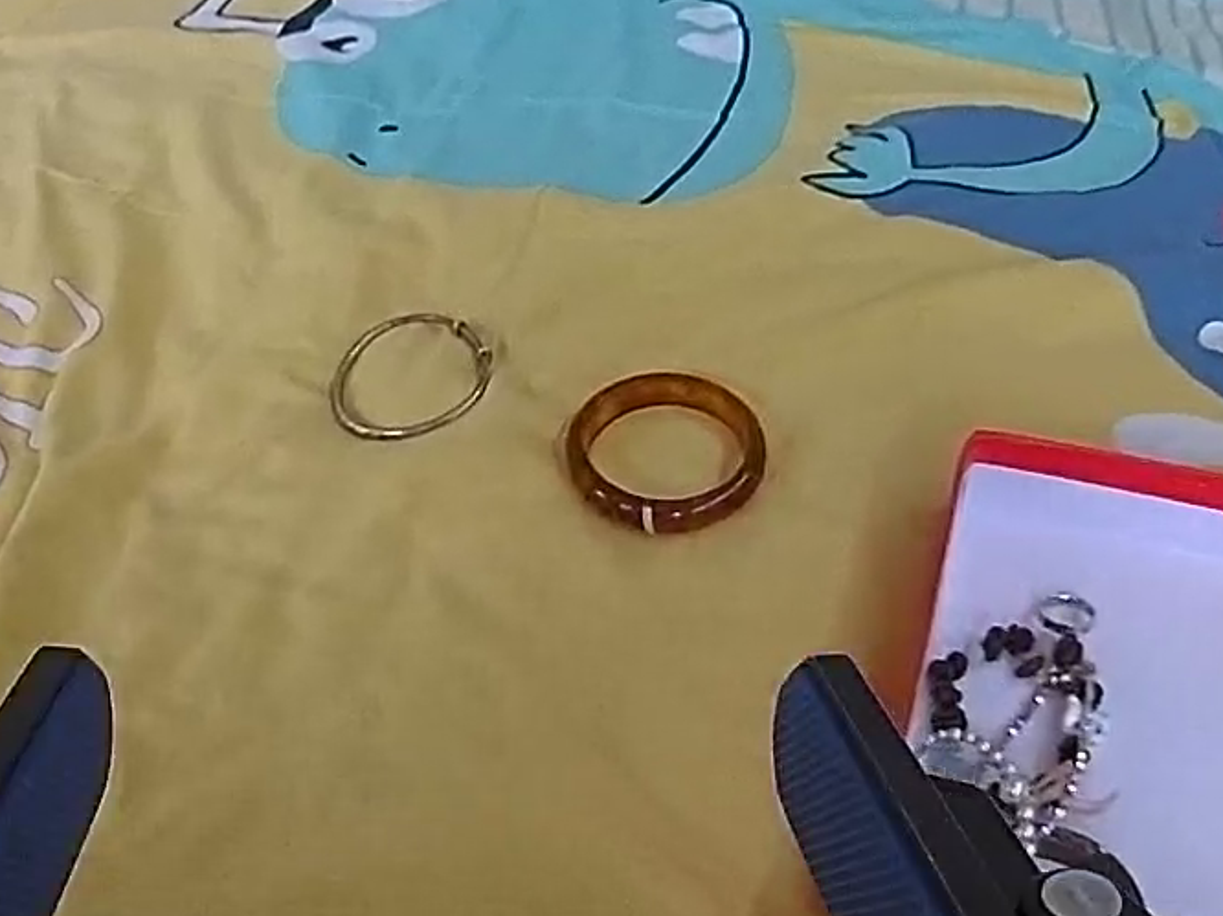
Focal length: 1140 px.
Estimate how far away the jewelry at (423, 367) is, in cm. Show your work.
True size: about 7.2 cm
Edge pixels: (333, 413), (484, 338)
Size in pixels = sqrt((484 - 333)^2 + (413 - 338)^2) = 169 px
Distance from the camera = focal length * true size / size in pixels = 1140 * 7.2 / 169 = 48.6 cm
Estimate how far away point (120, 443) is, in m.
0.478
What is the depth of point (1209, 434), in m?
0.367
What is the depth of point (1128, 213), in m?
0.471
